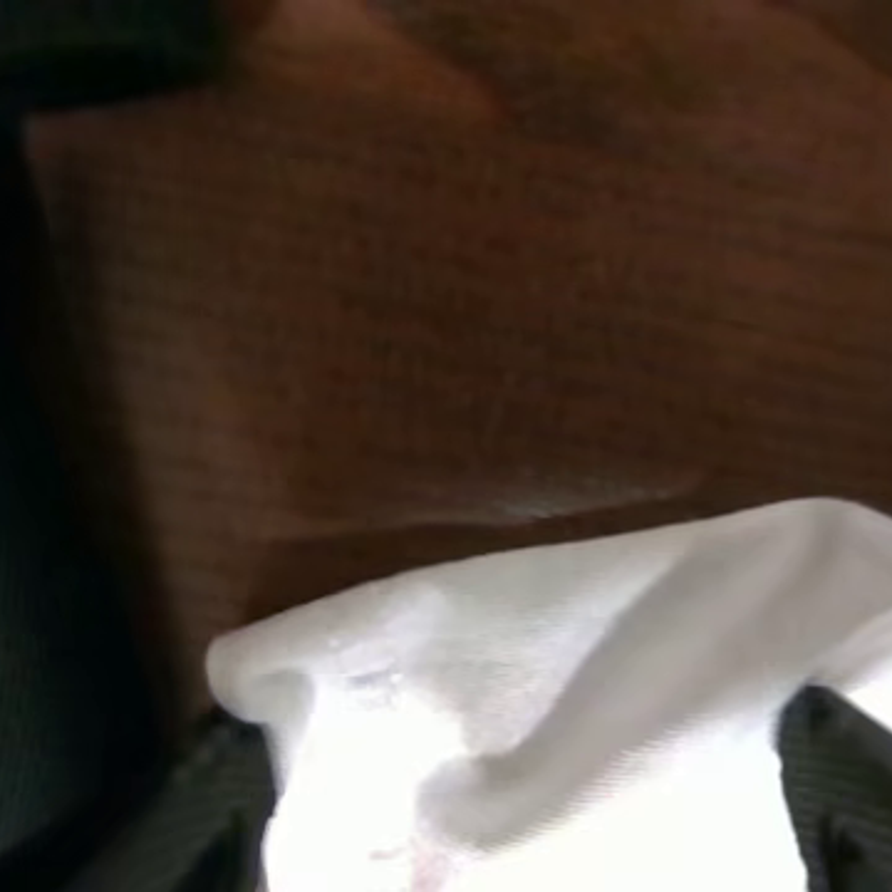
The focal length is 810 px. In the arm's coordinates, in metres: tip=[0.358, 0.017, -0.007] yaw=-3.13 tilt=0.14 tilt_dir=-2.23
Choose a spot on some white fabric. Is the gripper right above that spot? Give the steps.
White fabric: pixel (516, 704)
Where the gripper would land: (522, 732)
Offset right in the picture ≈ -0.001 m
Offset up in the picture ≈ 0.006 m
Picture right, in the arm's axes = (cos(yaw), sin(yaw)) = (cos(-3.13), sin(-3.13)) = (-1.000, -0.012)
Picture up, in the arm's axes = (-sin(yaw), cos(yaw)) = (0.012, -1.000)
Move = offset right * picture right + offset up * picture up = -0.001 * (-1.000, -0.012) + 0.006 * (0.012, -1.000) = (0.001, -0.006) m
New position = tip + move = (0.358, 0.017) + (0.001, -0.006) = (0.359, 0.011) m
Length of the move = sqrt(0.001^2 + (-0.006)^2) = 0.006 m
Lined up (within 0.02 m)? 0.006 < 0.02, so yes
